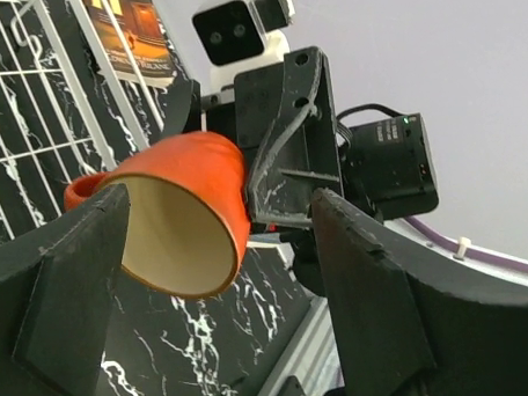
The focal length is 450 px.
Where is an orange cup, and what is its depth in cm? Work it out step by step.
Pixel: (188, 220)
Opposite edges: (140, 151), (206, 296)
Size in the image = √((206 − 140)² + (296 − 151)²) = 159 px
Physical size ≈ 6.4 cm
Distance from the camera = focal length × physical size ÷ size in the image = 450 × 6.4 ÷ 159 = 18.1 cm
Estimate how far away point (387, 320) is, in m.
0.08
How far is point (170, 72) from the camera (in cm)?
69.3
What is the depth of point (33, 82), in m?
0.52
